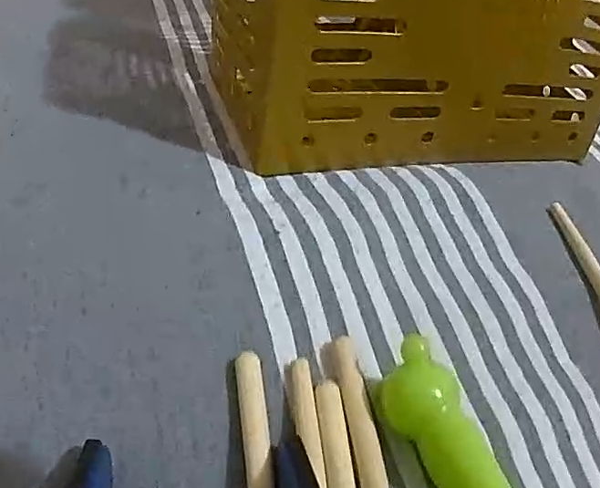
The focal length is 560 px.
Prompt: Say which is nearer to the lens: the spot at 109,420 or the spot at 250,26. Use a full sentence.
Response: Depth-wise, of the spot at 109,420 and the spot at 250,26, the nearer is the spot at 109,420.

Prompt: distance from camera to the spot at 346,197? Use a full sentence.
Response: The depth of the spot at 346,197 is 17.9 cm.

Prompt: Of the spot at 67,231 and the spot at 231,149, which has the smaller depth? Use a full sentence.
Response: Of the spot at 67,231 and the spot at 231,149, nearest the camera position is the spot at 67,231.

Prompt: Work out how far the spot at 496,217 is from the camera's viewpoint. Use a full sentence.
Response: The distance between the camera and the spot at 496,217 comes out to 18.5 cm.

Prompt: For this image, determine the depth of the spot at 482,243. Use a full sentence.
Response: As far as I can tell, the spot at 482,243 is 17.5 cm from the camera.

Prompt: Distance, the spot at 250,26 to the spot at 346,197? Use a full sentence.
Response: The straight-line distance between the spot at 250,26 and the spot at 346,197 is 6.1 cm.

